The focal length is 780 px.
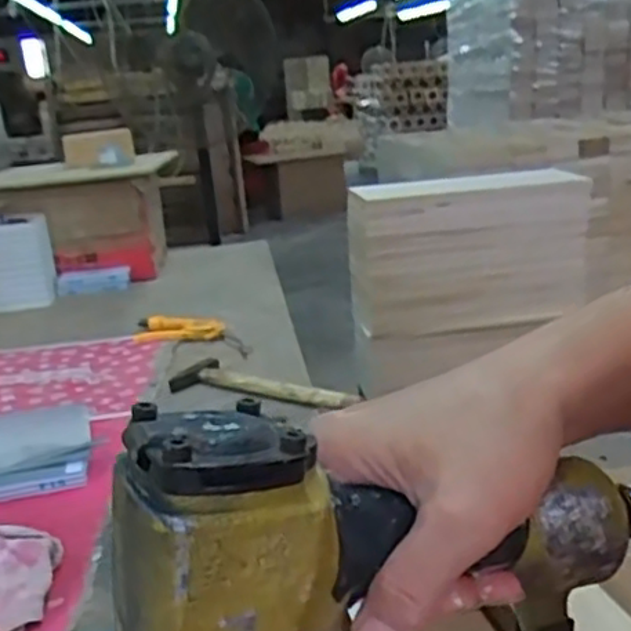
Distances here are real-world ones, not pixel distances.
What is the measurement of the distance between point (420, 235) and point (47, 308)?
2.320ft

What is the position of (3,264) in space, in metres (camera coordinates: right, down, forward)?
(-0.529, -0.087, 1.311)

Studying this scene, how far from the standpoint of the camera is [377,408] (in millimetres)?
282

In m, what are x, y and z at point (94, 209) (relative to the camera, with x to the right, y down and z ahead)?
(-0.391, -0.188, 1.374)

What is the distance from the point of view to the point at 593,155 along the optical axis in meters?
2.40

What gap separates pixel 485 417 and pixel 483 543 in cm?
4.2

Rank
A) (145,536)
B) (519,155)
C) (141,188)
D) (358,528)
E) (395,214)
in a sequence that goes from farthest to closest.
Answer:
(519,155)
(141,188)
(395,214)
(358,528)
(145,536)

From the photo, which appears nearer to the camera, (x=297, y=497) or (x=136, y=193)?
(x=297, y=497)

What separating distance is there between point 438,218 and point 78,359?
51.2cm

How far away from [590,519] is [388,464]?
0.09 meters

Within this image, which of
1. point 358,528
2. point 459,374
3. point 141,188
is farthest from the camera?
point 141,188

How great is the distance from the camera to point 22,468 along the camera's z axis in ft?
2.44

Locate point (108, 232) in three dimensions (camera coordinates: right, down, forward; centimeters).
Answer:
(-37.4, -15.0, 140.0)

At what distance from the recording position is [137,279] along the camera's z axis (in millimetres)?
1435

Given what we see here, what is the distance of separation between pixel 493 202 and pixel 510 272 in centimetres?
9.5

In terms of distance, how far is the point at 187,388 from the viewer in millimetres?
914

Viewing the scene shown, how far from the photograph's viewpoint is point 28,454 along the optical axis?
30.24 inches

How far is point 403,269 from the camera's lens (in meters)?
0.94

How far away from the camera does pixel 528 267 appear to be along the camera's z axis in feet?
3.24

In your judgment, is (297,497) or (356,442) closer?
(297,497)

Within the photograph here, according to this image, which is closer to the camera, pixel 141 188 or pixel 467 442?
pixel 467 442

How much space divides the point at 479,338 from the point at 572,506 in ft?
2.33

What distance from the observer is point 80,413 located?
0.86 metres
